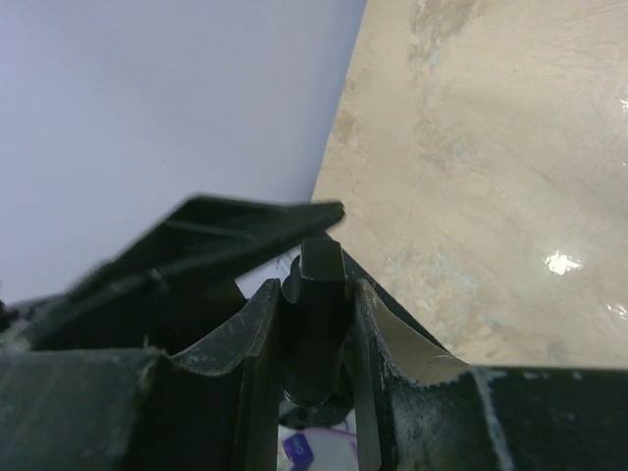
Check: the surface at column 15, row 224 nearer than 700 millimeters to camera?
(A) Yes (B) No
(A)
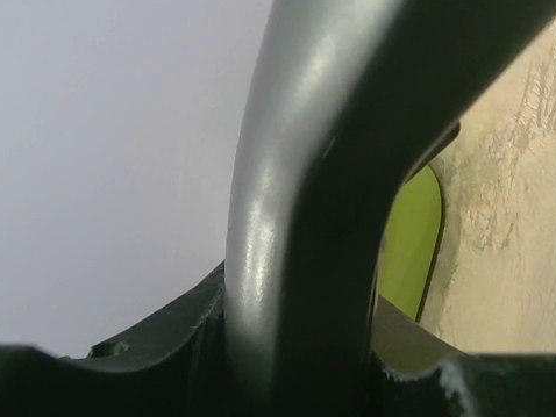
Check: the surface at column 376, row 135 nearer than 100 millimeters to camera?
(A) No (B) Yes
(B)
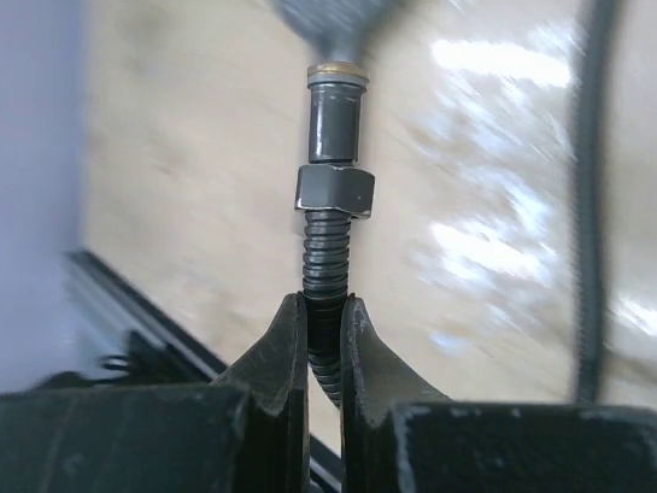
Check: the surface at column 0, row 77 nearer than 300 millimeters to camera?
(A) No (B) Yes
(A)
